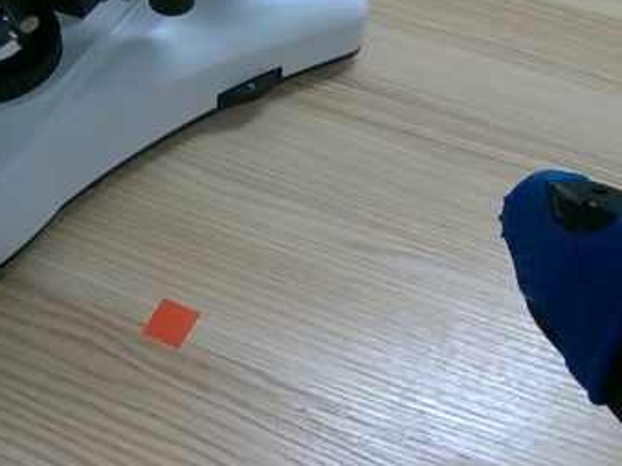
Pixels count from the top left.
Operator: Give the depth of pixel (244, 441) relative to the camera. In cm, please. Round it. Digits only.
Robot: 30
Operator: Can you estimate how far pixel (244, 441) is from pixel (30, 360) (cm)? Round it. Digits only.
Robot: 10
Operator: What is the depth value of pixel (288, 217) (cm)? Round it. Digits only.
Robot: 37
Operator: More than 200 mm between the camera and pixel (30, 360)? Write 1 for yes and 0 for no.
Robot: 1
